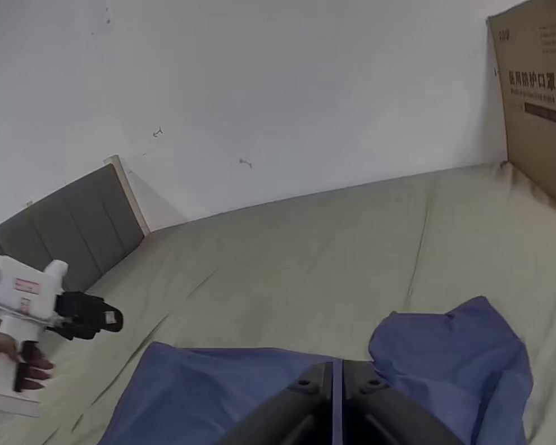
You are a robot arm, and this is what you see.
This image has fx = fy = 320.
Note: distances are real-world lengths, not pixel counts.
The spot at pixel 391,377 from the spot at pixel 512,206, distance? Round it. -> I get 54 centimetres.
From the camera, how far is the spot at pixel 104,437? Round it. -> 38 centimetres.
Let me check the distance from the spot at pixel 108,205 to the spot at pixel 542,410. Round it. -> Estimated: 142 centimetres.
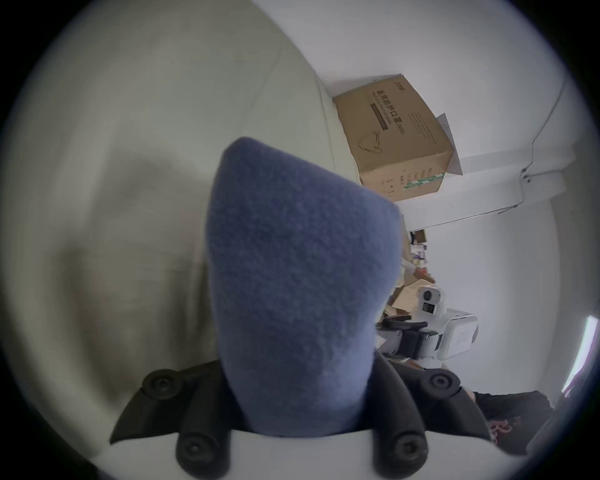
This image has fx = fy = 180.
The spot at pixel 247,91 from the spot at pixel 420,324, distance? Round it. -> I get 34 centimetres.
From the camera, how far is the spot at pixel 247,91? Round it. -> 12 centimetres.
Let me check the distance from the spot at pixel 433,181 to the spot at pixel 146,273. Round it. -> Estimated: 118 centimetres.
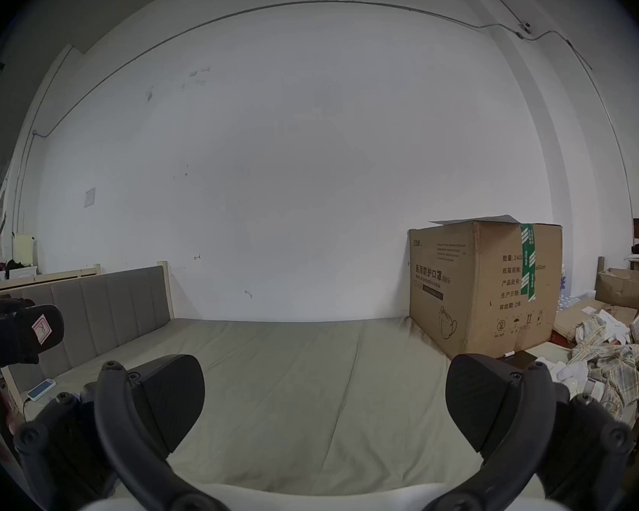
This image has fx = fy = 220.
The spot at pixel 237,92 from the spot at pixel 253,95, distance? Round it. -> I get 13 centimetres.
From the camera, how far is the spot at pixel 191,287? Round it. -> 122 centimetres.
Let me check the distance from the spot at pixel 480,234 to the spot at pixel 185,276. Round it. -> Estimated: 151 centimetres.
